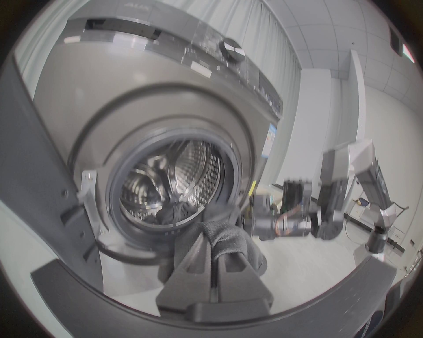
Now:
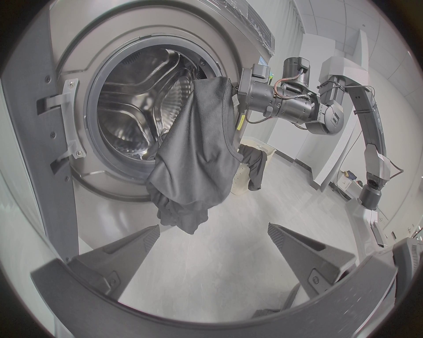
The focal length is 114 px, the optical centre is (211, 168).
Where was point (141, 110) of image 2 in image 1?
[155, 169]
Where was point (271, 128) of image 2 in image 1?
[278, 166]
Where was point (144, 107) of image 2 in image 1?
[159, 167]
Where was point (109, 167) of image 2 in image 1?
[131, 242]
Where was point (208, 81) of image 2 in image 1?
moved
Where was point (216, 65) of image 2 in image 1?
[229, 147]
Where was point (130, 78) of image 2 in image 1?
hidden
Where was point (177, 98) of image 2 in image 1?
[190, 157]
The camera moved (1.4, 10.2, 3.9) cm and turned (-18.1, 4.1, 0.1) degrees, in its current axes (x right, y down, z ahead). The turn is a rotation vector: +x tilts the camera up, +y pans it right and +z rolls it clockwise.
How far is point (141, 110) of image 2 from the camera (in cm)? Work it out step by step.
Match in image 1: (155, 169)
Lens distortion: too large to triangulate
Depth ≈ 39.0 cm
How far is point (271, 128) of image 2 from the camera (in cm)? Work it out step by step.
Match in image 1: (278, 166)
Lens distortion: too large to triangulate
Depth ≈ 213.3 cm
